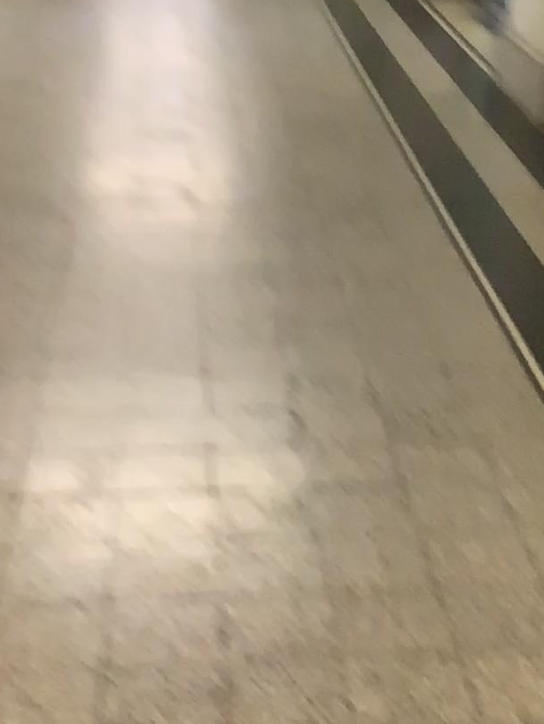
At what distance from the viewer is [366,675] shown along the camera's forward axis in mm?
2386

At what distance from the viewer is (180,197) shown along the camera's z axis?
4.77 m

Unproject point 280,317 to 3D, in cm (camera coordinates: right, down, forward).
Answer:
(2, -12, 385)

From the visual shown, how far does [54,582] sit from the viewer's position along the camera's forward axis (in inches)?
104

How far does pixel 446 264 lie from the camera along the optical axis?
13.9ft

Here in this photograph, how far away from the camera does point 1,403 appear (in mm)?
3345

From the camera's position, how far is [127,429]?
3222 millimetres

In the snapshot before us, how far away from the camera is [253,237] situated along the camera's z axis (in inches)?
175

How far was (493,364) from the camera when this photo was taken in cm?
355

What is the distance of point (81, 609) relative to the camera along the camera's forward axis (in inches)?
101

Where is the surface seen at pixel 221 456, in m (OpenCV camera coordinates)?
(-0.11, 0.21, 3.10)
